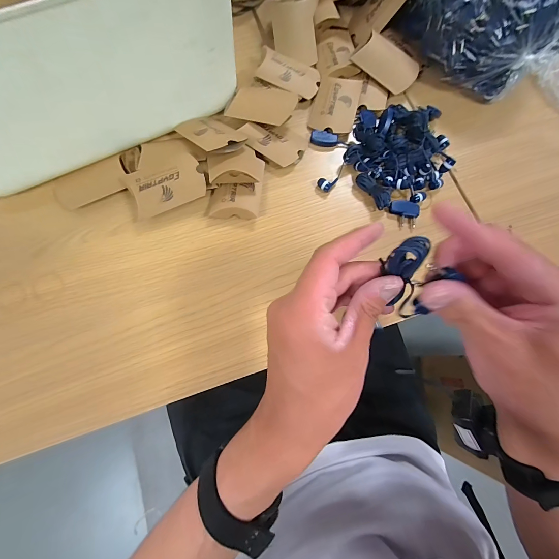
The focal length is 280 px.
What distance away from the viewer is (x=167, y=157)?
1.088 ft

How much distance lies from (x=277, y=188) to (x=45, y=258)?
0.921 feet

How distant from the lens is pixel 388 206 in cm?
34.3

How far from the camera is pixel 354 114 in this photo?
1.233ft

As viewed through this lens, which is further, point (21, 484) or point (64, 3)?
point (21, 484)

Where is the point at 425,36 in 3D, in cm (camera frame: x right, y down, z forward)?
(19.8, -32.9, 38.3)

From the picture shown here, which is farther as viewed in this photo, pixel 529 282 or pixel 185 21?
pixel 185 21

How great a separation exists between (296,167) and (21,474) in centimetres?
163.7

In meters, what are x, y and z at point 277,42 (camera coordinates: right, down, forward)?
(-0.003, -0.337, 0.402)

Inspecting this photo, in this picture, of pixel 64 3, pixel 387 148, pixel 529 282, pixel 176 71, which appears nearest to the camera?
pixel 529 282

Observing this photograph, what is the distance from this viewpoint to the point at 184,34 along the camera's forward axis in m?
0.274

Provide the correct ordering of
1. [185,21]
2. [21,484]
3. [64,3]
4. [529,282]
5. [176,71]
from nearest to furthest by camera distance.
[529,282]
[64,3]
[185,21]
[176,71]
[21,484]

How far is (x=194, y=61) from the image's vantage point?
0.298 metres

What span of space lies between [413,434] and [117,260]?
18.65 inches

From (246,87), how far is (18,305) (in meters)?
0.377

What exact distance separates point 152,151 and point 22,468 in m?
1.520

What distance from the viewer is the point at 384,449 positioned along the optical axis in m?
0.396

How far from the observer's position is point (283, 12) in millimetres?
396

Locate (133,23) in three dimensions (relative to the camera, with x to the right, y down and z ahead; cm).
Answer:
(-13.4, -23.5, 25.9)

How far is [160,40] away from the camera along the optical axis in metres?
0.276

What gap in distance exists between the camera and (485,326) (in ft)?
0.549

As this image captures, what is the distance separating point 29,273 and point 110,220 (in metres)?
0.103

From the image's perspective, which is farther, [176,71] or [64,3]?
[176,71]
